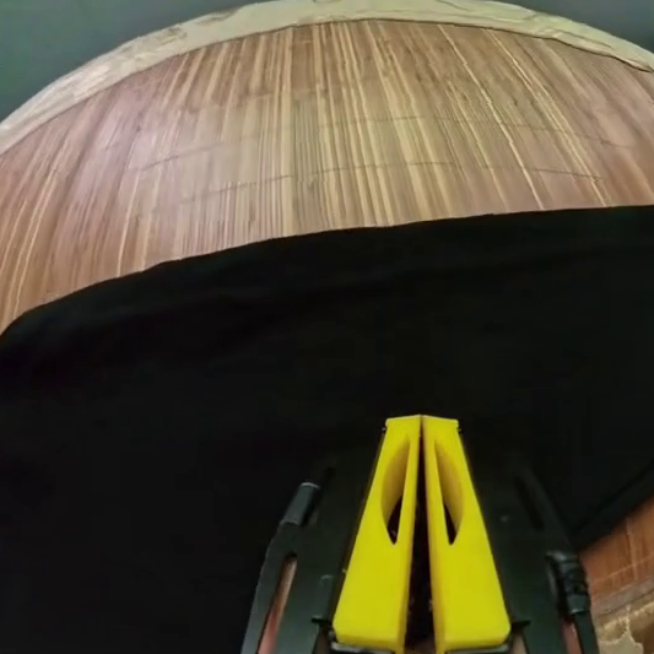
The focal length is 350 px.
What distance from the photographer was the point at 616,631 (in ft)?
0.39

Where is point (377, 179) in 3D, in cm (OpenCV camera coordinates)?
(3.7, -12.8, 29.2)

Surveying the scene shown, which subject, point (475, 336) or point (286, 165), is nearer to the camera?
point (475, 336)

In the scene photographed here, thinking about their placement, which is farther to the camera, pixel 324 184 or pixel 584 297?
pixel 324 184

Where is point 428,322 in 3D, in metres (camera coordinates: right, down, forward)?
(0.064, -0.005, 0.216)

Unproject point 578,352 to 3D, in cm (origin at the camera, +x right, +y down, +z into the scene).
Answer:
(17.6, 0.9, 20.3)

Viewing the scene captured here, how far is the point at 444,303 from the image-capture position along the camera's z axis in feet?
0.72

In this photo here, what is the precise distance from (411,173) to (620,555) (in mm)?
352

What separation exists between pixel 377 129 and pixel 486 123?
11.5cm

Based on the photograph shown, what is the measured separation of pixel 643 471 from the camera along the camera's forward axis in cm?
16.2

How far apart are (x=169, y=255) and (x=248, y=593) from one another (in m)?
0.26

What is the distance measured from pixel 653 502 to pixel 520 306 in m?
0.19

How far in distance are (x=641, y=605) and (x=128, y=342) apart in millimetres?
423

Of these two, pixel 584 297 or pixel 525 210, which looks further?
pixel 525 210

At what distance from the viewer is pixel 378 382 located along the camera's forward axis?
0.659 feet

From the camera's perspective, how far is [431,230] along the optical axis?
9.72 inches

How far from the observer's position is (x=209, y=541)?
0.569 ft

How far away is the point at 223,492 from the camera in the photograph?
7.22 inches

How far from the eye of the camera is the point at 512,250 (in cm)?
23.8

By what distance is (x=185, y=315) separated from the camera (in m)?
0.23

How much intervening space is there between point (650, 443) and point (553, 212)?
210mm
